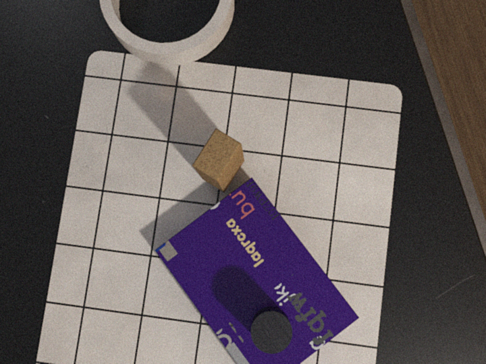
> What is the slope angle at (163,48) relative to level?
0°
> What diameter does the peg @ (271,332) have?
0.024 metres
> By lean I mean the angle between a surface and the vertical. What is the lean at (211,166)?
90°
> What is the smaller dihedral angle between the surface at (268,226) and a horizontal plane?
0°
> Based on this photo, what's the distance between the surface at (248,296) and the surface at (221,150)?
0.099 metres
